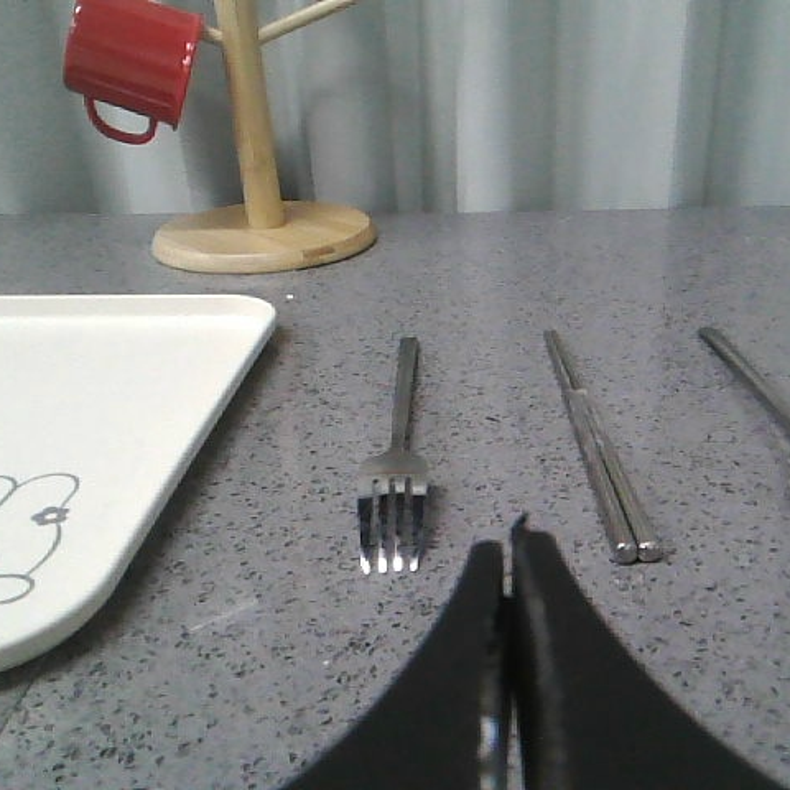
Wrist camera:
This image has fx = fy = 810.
Query: Is the tray at column 102, row 390 located on the left relative to the gripper in this image?
Result: yes
Query: how far ahead along the gripper direction is the fork at column 392, row 478
Result: 0.146m
Query: The fork at column 392, row 478: left or right of the hand?
Result: left
Query: Checking: how far is the tray at column 102, row 390 from my camera right now?
Result: 0.365m
